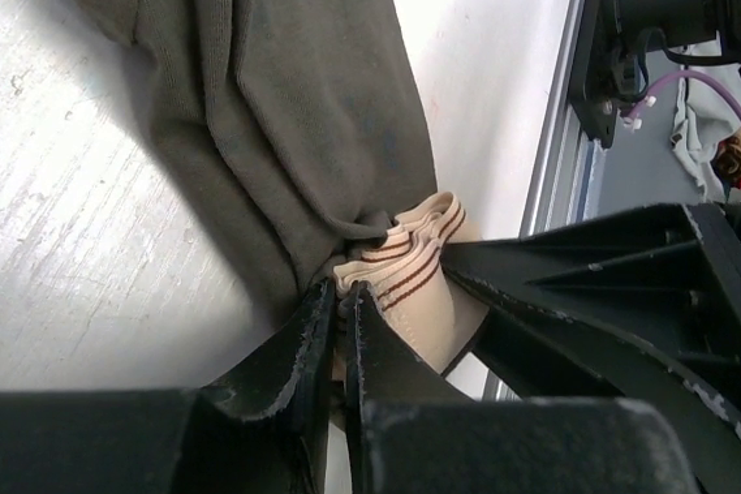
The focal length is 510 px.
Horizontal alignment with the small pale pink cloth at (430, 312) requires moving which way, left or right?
Right
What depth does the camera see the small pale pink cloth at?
154 mm
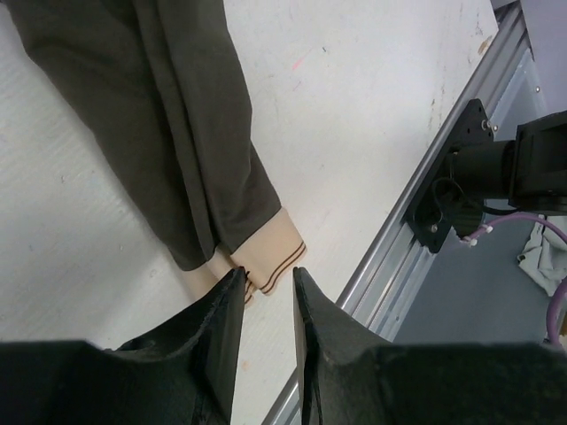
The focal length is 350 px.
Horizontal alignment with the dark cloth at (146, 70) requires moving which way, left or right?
Left
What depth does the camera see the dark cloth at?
184 mm
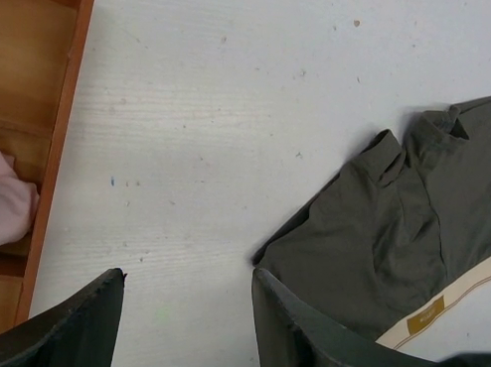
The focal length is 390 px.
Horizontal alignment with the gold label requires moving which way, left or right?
Right
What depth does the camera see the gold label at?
437 mm
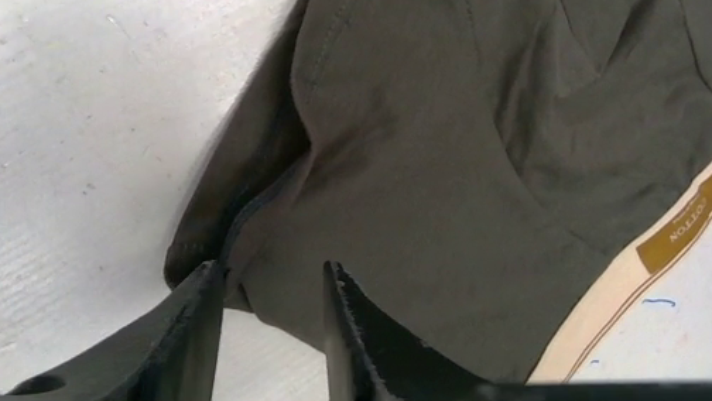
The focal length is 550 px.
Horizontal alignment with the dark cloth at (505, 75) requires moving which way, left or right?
Right
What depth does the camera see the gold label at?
263 mm
